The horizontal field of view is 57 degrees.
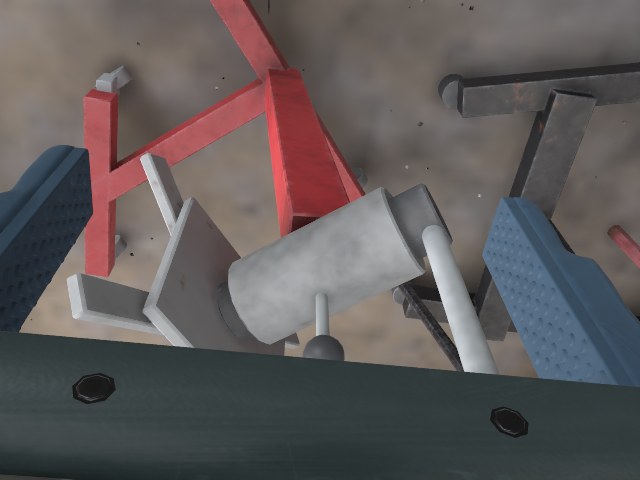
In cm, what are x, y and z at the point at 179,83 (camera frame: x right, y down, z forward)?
(-28.7, -32.0, 120.2)

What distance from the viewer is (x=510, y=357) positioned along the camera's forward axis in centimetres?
160.9

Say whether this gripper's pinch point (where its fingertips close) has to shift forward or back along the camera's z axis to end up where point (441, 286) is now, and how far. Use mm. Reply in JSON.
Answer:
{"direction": "forward", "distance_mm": 229}

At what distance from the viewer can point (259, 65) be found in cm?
104.2

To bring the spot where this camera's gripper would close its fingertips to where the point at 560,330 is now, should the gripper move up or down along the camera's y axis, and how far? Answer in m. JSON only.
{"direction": "down", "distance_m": 0.029}

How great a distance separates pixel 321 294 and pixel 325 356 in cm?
7.6

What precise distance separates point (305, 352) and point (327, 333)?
2.8 centimetres

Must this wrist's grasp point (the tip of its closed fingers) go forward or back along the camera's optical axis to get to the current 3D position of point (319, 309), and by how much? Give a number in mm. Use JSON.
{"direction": "forward", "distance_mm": 287}

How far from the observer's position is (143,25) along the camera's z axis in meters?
1.142

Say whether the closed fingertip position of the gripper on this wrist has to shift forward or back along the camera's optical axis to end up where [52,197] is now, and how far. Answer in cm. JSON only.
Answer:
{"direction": "back", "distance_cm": 3.2}

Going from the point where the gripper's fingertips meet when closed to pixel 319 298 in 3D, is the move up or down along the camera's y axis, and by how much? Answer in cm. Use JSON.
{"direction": "down", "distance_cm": 5.6}

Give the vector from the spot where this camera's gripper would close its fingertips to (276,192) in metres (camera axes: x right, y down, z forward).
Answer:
(-0.044, -0.045, 0.522)

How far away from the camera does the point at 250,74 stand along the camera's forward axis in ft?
3.919

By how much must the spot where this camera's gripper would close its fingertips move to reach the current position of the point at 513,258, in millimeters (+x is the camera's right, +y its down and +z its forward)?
(56, 15, -13)

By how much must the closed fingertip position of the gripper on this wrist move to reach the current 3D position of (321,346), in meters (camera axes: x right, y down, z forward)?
(0.007, 0.082, 0.237)

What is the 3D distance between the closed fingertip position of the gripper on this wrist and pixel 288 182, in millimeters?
423

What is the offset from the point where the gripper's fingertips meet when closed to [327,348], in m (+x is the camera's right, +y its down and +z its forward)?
(0.011, 0.084, 0.237)

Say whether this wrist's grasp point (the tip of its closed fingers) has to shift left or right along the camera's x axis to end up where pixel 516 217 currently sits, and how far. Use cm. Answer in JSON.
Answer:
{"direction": "right", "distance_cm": 5.7}

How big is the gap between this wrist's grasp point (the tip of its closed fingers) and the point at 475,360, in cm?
20.2
